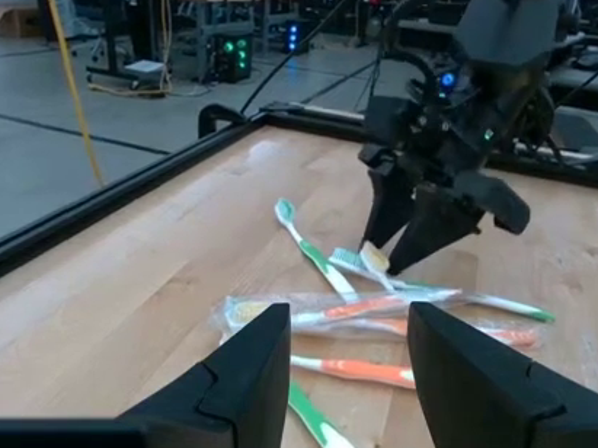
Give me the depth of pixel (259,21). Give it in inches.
Approx. 220.4in
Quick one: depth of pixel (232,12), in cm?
Approx. 529.2cm
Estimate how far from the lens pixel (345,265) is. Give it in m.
Approx. 0.412m
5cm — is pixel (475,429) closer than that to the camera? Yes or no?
No
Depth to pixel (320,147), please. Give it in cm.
Approx. 70.8cm
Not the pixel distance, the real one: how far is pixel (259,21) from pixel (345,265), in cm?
Approx. 574.7cm
